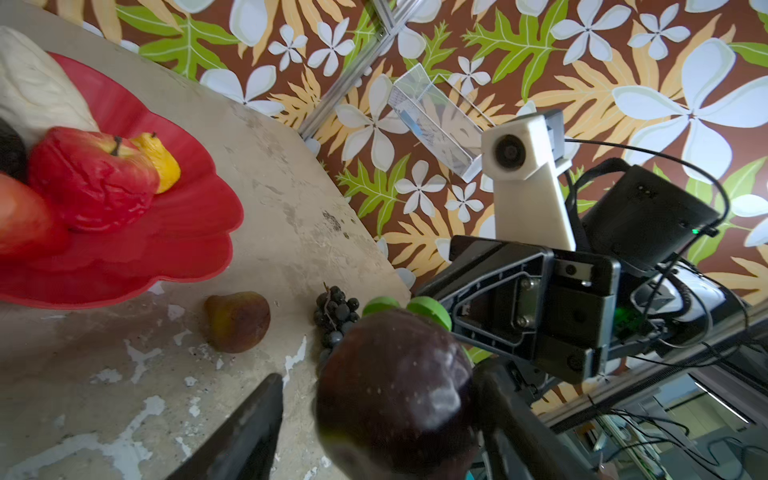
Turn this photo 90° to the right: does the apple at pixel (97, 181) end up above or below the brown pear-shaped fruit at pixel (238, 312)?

above

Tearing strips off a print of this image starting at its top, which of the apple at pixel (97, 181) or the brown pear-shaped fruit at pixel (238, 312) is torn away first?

the apple

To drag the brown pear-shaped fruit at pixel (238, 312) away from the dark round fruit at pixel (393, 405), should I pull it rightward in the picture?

no

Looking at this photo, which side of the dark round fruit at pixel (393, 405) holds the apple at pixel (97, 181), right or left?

left

